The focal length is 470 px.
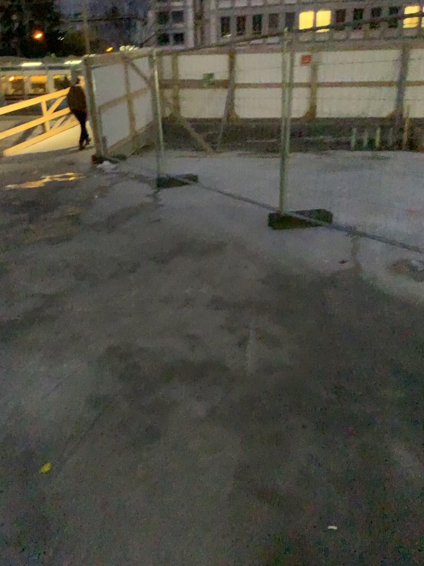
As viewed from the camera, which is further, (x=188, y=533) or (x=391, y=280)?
(x=391, y=280)

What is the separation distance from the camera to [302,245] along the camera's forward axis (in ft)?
14.7

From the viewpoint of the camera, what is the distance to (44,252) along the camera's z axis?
14.7ft

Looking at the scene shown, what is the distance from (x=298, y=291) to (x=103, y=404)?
5.84 feet

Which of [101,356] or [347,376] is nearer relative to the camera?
[347,376]

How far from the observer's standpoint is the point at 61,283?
12.4 ft

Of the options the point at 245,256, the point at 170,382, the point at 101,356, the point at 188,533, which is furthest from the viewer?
the point at 245,256

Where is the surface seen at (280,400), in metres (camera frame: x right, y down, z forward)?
(0.35, 0.62, 2.37)

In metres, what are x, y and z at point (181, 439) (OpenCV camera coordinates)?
(-0.14, 0.74, 2.11)

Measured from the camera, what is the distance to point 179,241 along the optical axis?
468cm

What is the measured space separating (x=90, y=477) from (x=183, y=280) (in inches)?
80.5

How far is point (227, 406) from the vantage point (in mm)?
2316

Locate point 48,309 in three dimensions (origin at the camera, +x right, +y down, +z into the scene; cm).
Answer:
(-116, 23, 334)

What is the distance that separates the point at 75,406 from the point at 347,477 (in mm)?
1315

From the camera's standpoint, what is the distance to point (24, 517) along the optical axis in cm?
176

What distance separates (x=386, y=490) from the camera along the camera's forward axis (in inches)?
71.9

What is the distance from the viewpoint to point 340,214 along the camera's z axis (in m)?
4.73

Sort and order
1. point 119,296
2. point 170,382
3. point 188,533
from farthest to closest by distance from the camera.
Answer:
point 119,296 → point 170,382 → point 188,533

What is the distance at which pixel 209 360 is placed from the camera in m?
2.70

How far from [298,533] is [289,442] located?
1.52 feet

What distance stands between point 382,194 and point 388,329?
1.66m

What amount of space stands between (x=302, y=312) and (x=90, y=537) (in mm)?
2030

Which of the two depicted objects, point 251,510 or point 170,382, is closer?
point 251,510
